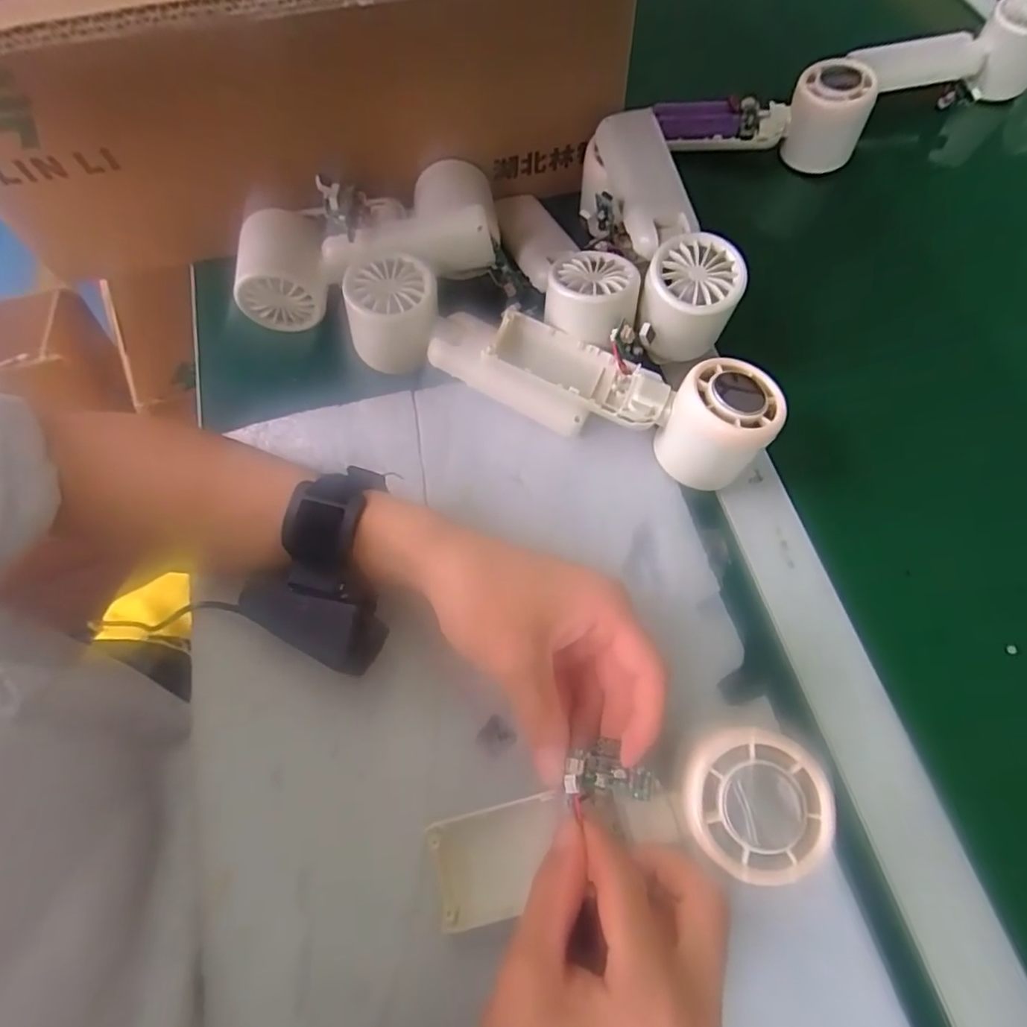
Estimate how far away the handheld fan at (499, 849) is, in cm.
23.9
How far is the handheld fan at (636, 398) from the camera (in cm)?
34.1
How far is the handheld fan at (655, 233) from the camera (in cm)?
36.1
